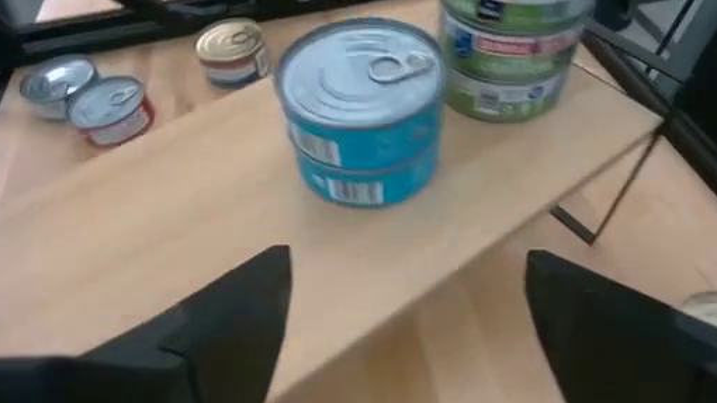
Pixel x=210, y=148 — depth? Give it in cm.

28.7cm

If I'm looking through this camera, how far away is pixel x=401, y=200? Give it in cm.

24.4cm

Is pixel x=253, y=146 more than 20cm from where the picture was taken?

yes

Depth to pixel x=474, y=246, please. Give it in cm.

22.8cm

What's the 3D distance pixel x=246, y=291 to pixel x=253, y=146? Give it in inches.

8.5in

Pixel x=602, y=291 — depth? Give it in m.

0.080m

